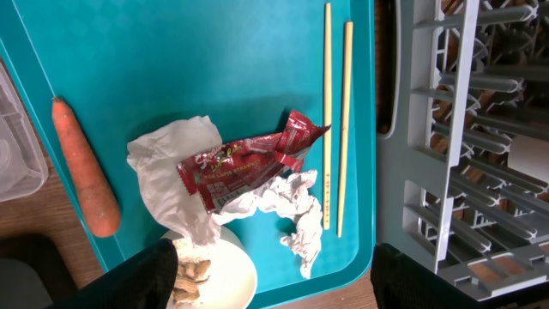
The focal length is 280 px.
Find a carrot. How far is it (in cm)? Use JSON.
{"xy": [96, 196], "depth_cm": 24.6}
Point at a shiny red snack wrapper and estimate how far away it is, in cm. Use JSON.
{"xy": [226, 171], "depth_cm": 25.0}
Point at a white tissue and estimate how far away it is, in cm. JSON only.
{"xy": [187, 136], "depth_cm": 25.4}
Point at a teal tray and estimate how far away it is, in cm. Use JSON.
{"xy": [151, 63], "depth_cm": 24.0}
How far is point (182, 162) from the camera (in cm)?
23.7
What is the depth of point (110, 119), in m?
0.249
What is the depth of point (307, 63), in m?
0.265
